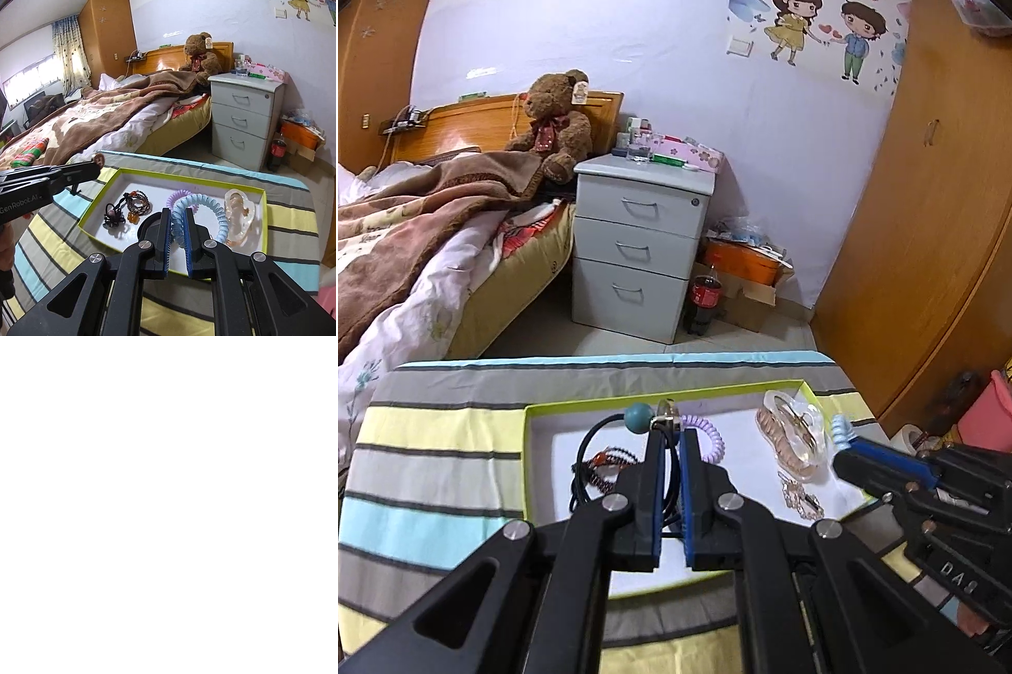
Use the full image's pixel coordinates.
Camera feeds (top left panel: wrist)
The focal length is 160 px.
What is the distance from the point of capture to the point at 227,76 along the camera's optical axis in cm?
81.1

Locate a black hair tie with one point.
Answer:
(113, 218)

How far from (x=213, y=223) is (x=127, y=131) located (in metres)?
0.552

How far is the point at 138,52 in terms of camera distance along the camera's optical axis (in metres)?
1.640

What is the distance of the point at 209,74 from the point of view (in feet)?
2.922

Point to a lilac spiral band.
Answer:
(174,197)

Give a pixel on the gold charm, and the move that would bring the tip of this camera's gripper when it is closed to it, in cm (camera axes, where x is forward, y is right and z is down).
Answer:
[98,160], offset (3.6, -8.4, -5.0)

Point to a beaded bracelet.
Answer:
(139,203)

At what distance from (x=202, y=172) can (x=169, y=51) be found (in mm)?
1627

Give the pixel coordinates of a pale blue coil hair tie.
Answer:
(210, 207)

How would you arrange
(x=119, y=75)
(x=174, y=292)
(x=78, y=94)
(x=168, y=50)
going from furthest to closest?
(x=78, y=94), (x=119, y=75), (x=168, y=50), (x=174, y=292)

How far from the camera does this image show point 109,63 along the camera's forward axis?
1.678 meters

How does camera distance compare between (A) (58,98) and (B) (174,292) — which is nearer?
(B) (174,292)

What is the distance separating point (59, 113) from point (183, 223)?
1982 millimetres

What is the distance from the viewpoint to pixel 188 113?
896mm

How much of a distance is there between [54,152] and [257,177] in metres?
0.847

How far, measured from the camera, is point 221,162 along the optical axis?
1097 millimetres

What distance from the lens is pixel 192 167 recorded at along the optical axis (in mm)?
338

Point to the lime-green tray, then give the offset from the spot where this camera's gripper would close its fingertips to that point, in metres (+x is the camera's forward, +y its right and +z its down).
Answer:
(264,219), offset (0.060, 0.130, 0.032)

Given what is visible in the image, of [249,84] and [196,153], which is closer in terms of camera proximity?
[249,84]

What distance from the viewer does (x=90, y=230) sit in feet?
0.791

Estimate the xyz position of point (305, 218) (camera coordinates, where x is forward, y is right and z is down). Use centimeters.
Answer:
(19.1, 24.3, 8.7)

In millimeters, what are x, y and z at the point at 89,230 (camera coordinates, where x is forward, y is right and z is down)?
(240, -138, 107)
